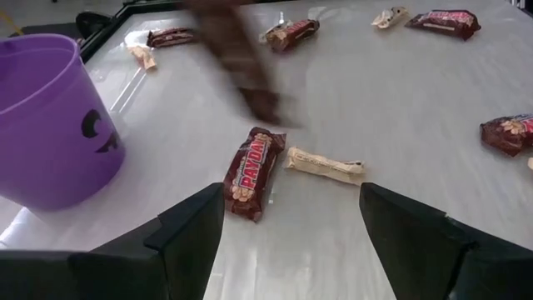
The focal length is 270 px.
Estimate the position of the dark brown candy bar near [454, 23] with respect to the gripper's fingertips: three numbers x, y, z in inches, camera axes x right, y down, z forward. (9.9, -7.9, 10.5)
